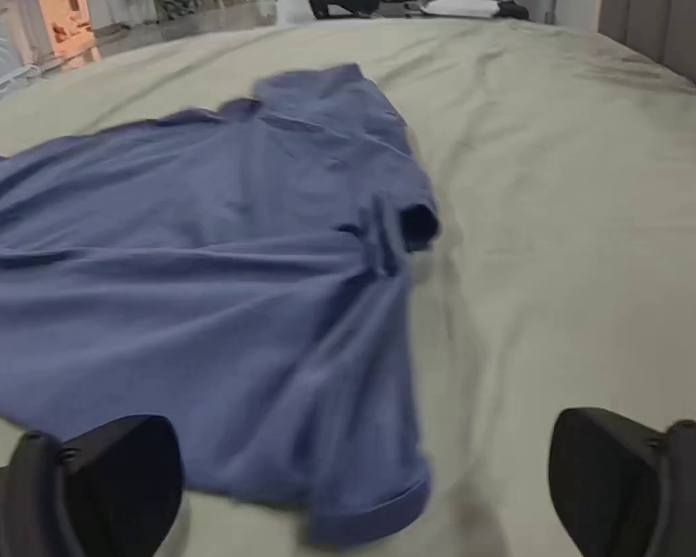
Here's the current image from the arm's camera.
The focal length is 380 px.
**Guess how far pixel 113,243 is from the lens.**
The scene depth at pixel 113,243 is 24.3 centimetres.

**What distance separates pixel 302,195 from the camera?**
The distance from the camera to pixel 302,195 is 26.2 centimetres.

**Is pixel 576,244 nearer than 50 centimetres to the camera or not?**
yes

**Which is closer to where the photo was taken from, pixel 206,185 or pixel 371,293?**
Of pixel 206,185 and pixel 371,293, the camera is closer to pixel 371,293.

